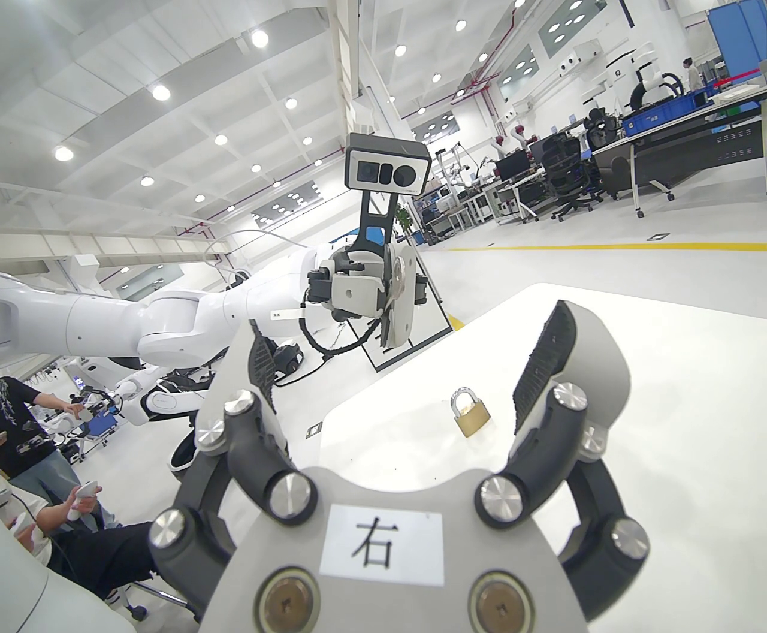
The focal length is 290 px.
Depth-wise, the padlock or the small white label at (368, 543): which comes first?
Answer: the small white label
